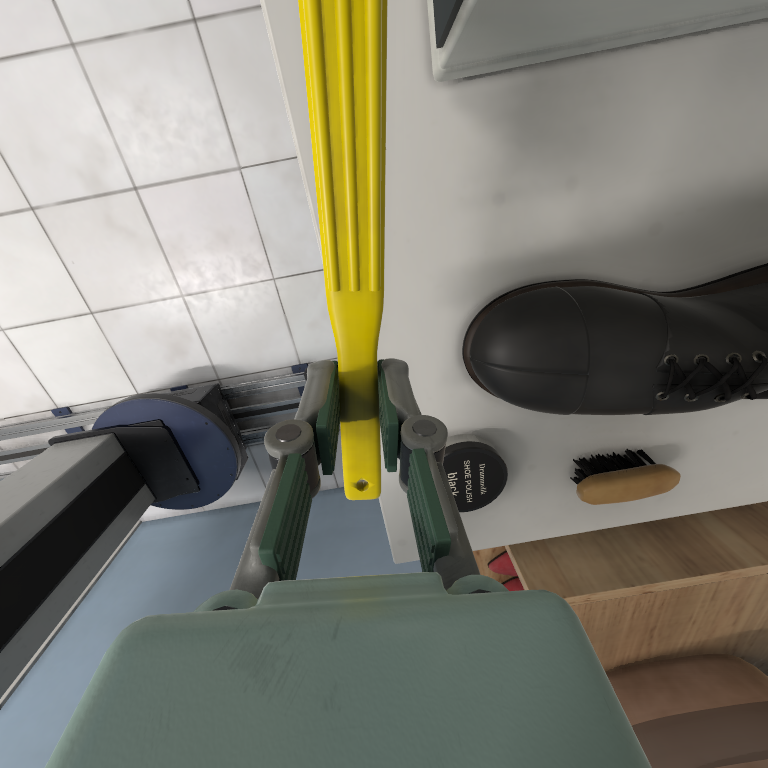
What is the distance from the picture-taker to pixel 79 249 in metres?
0.964

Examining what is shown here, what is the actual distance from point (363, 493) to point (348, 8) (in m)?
0.177

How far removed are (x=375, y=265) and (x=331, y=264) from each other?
0.047 feet

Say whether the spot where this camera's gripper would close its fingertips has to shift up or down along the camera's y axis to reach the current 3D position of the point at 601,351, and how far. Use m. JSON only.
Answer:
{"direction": "up", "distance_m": 0.028}

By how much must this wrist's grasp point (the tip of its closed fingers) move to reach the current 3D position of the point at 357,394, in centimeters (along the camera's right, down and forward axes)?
(-0.1, -0.3, -0.1)

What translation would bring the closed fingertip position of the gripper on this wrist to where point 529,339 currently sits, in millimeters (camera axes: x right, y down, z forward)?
(104, -36, 71)

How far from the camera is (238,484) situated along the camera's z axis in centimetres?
138.0

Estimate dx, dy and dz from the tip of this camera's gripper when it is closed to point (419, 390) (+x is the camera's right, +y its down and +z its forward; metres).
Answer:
(0.040, -0.002, 0.131)

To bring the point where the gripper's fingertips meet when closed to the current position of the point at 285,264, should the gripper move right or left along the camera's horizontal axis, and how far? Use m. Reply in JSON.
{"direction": "left", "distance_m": 0.301}

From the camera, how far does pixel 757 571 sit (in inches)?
13.28

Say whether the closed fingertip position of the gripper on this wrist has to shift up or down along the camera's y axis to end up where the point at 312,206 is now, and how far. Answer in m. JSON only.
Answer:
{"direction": "up", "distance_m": 0.121}

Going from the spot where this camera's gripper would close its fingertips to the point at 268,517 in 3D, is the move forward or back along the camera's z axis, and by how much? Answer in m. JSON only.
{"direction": "back", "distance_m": 0.059}

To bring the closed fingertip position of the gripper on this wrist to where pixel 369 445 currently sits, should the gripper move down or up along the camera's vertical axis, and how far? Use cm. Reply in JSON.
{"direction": "down", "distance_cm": 2.2}

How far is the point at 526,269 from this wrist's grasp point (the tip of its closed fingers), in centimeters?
17.2

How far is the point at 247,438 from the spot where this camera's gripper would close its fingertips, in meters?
1.238

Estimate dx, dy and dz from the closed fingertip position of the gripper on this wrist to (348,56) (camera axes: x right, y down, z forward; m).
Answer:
(0.002, -0.087, -0.058)

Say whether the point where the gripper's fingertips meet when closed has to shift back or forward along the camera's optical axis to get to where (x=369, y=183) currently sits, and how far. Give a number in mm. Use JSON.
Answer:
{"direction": "back", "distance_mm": 42}

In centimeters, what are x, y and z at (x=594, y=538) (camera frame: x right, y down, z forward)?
(25.5, 18.7, 39.0)

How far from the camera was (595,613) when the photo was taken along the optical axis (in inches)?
13.89
